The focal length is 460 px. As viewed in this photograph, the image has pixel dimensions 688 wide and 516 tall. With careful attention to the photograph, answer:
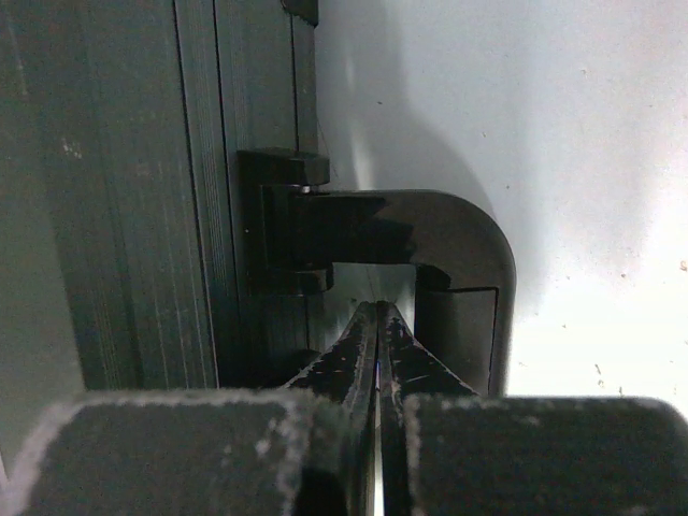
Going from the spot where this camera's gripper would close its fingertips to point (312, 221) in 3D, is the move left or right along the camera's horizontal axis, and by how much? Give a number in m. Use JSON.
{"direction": "left", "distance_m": 0.018}

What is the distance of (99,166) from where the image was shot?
83 mm

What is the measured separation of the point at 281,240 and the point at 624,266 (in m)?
0.089

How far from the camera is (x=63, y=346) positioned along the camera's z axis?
0.083m

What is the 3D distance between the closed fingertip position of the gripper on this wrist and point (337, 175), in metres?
0.047

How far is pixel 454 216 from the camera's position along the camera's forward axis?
11.5 centimetres

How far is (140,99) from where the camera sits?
0.289ft

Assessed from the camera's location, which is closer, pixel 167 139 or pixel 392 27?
pixel 167 139

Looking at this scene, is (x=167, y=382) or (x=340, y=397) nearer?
(x=340, y=397)

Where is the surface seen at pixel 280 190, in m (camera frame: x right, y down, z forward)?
(-0.015, -0.016, 0.113)

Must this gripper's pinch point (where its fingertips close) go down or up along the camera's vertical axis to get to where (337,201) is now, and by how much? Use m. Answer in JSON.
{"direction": "up", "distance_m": 0.032}

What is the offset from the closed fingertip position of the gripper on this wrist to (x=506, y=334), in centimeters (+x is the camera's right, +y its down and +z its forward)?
(3.5, 0.4, -2.2)

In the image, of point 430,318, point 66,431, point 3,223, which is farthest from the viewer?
point 430,318

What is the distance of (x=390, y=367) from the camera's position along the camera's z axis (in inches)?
3.58

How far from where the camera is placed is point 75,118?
0.079m

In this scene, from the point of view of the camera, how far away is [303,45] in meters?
0.132

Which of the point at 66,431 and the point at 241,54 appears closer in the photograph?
the point at 66,431

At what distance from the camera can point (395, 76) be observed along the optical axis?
0.135 meters

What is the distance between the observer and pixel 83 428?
35 millimetres

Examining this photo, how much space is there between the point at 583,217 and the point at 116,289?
4.34 inches

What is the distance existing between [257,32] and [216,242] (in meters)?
0.052

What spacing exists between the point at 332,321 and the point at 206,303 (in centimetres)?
6.5

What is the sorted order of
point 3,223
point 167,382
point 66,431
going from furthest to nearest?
point 167,382 → point 3,223 → point 66,431

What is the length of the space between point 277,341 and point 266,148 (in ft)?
0.177

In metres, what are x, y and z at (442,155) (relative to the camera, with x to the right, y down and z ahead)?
(0.029, -0.030, 0.133)

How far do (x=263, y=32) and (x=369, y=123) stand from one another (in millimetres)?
41

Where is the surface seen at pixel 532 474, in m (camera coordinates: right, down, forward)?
(0.013, 0.015, 0.030)
